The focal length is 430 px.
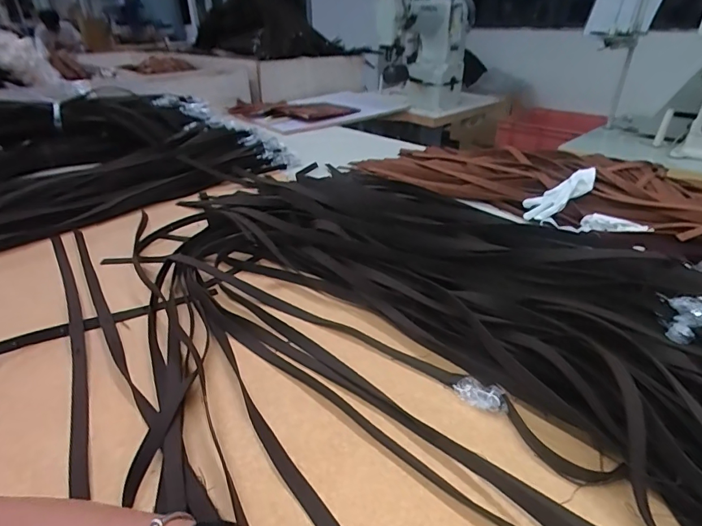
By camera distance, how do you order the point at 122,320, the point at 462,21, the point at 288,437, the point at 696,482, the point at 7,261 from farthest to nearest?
the point at 462,21
the point at 7,261
the point at 122,320
the point at 288,437
the point at 696,482

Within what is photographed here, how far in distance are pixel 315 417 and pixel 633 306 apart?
0.365 m

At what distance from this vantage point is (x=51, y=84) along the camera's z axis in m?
1.322

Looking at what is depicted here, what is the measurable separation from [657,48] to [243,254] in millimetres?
1522

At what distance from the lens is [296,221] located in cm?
73.4

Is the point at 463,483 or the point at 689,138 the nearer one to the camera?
the point at 463,483

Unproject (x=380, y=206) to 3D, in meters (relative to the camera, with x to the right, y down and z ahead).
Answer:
(0.046, -0.088, 0.674)

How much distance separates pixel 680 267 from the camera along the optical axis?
49.0 cm

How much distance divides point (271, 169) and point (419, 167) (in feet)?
1.248

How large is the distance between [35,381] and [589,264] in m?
0.658

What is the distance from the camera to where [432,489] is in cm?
37.5

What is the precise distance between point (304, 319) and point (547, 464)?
33.0cm

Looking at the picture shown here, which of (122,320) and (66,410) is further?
(122,320)

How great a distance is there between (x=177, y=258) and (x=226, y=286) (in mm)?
94

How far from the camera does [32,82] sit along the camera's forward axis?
131.3 cm

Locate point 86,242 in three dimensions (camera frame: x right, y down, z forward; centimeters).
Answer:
(-49.1, -3.7, 79.9)

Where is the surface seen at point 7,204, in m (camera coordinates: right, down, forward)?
(-0.640, -0.109, 0.802)

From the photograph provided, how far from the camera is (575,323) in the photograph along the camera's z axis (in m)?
0.472

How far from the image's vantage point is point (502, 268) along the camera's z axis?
0.549 m

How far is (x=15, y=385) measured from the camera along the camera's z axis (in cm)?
47.7

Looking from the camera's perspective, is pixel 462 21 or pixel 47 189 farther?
pixel 462 21

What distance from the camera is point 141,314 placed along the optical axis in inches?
23.46

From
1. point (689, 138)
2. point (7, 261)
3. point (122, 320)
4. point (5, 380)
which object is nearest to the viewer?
point (5, 380)
